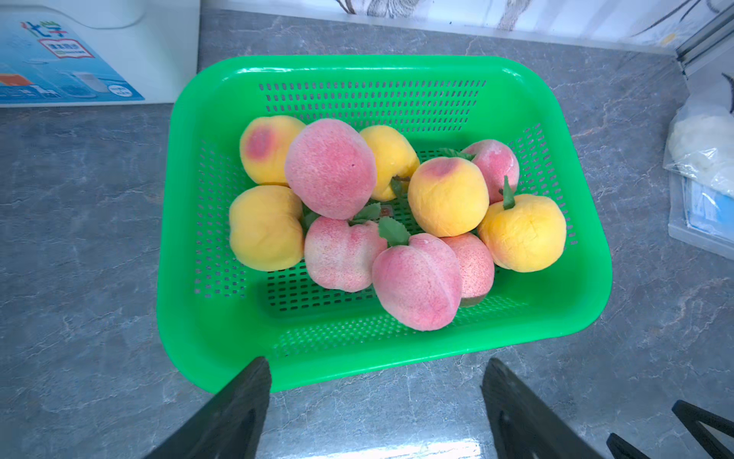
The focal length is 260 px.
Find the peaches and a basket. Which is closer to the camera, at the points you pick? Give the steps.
Peaches: pixel (449, 196), depth ≈ 23.2 cm
Basket: pixel (397, 65), depth ≈ 26.3 cm
Depths: 23.2 < 26.3
Closer to the camera: peaches
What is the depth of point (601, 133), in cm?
40.1
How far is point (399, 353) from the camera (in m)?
0.19
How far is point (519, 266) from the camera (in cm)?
24.1
